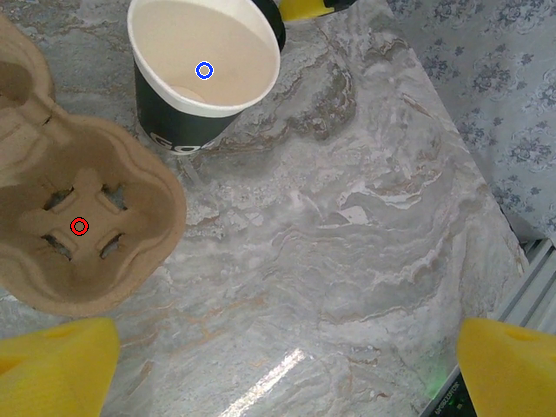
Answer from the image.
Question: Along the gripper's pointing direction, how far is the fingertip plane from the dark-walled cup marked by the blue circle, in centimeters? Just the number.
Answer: 20.6

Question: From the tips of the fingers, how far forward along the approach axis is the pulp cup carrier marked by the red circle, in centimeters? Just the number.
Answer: 13.0

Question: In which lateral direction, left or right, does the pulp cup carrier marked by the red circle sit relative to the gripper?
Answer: left

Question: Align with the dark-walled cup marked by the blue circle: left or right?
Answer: left

